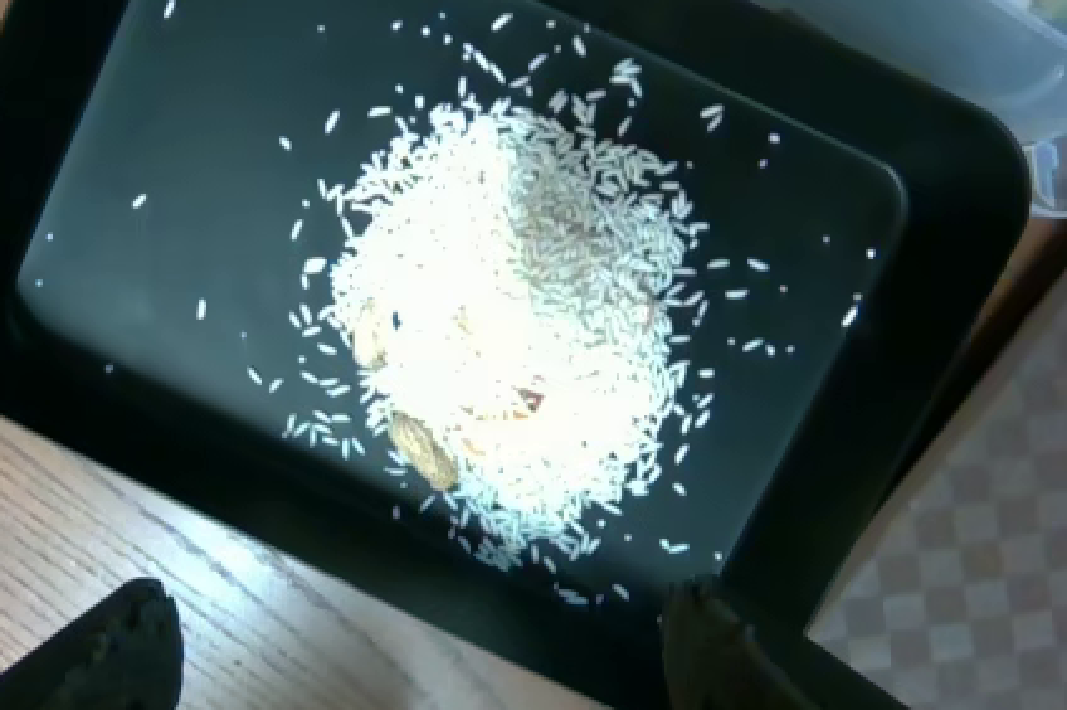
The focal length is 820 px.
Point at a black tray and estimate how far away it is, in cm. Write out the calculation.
Location: (856, 182)
Endpoints: (1, 30), (896, 457)
Size in the image = sqrt((896 - 1)**2 + (457 - 30)**2) = 992 px
True size ~ 27.4 cm
Distance from the camera = focal length * true size / size in the image = 820 * 27.4 / 992 = 22.6 cm
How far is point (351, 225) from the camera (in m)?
0.258
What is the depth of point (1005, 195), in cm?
21.2
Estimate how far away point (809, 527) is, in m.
0.235
